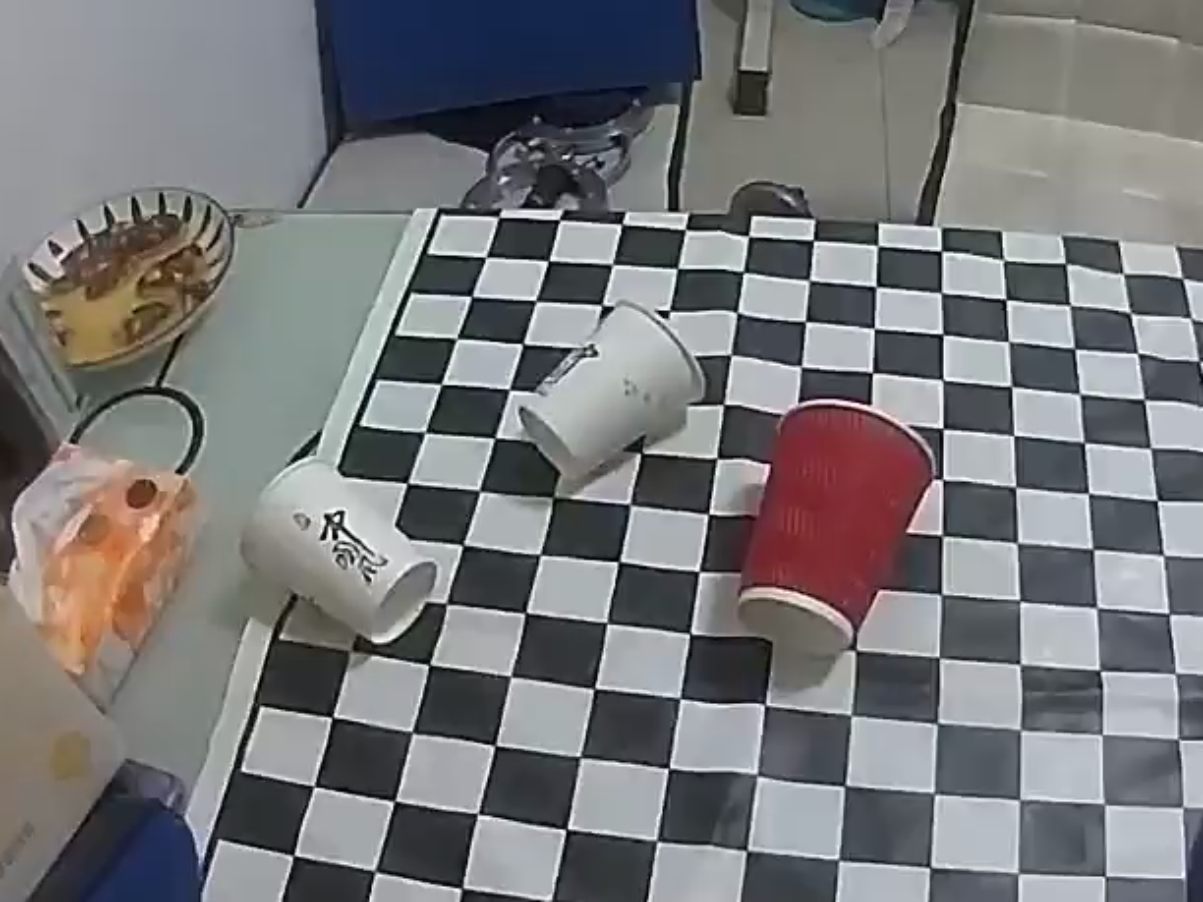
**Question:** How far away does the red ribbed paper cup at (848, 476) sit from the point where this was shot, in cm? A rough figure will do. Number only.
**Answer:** 61

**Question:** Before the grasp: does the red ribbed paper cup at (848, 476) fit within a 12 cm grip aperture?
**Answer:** Yes

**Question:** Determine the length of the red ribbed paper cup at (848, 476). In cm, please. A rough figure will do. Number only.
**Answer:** 13

